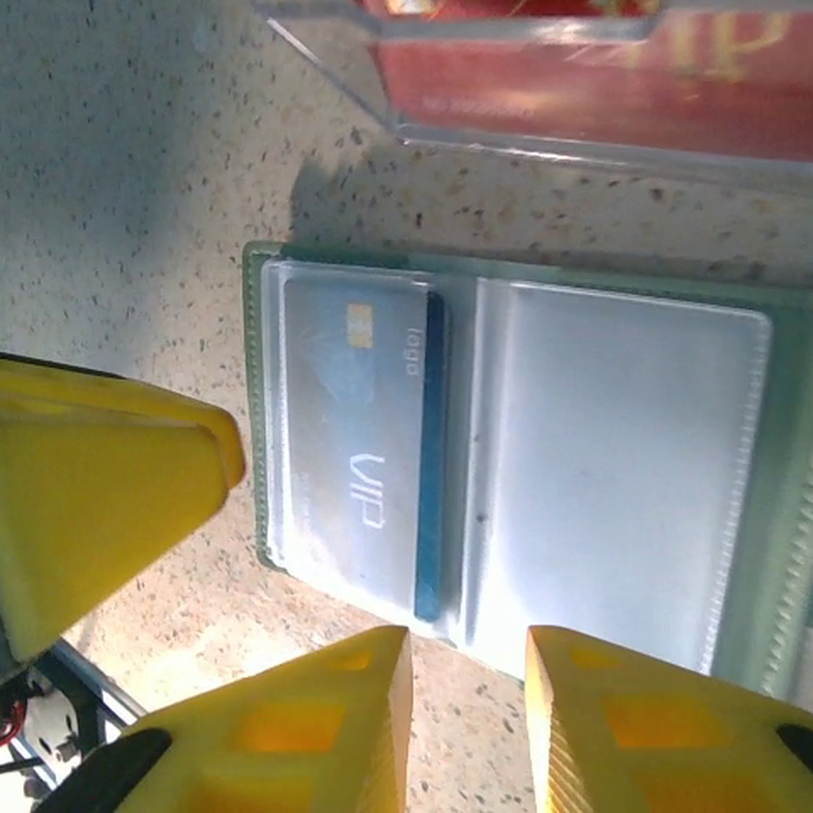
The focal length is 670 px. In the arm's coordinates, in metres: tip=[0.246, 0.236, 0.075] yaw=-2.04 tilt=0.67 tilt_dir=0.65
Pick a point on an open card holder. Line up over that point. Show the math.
Open card holder: at (617, 475)
Spot straight below the gripper: (625, 537)
Gap right in the image ≈ -0.002 m
Gap up in the image ≈ 0.013 m
Image right, in the arm's axes = (cos(yaw), sin(yaw)) = (cos(-2.04), sin(-2.04)) = (-0.452, -0.892)
Image up, in the arm's axes = (-sin(yaw), cos(yaw)) = (0.892, -0.452)
Move = gap right × image right + gap up × image up = -0.002 × (-0.452, -0.892) + 0.013 × (0.892, -0.452) = (0.013, -0.004) m
New position = tip + move = (0.246, 0.236) + (0.013, -0.004) = (0.259, 0.232) m
Length of the move = √(0.013² + (-0.004)²) = 0.014 m
Lined up before moving (within 0.02 m)? 0.014 < 0.02, so yes
